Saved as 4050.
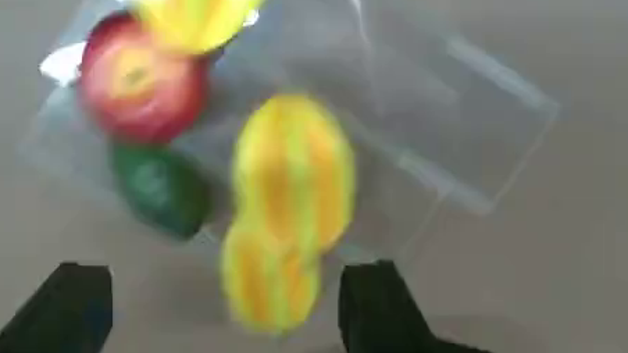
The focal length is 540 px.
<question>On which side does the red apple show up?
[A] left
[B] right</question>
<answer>[A] left</answer>
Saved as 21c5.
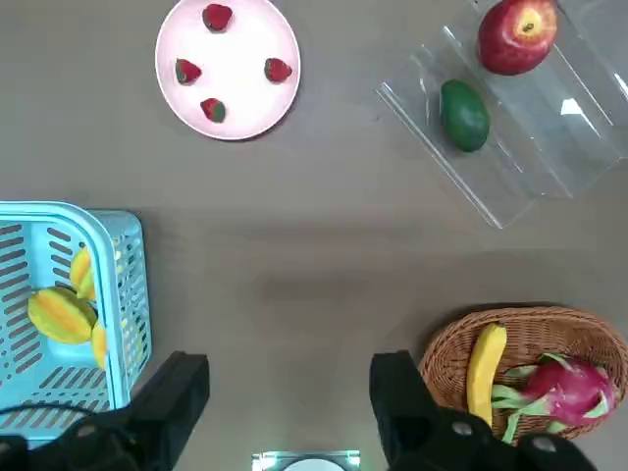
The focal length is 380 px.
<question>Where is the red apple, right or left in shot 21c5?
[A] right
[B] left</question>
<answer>[A] right</answer>
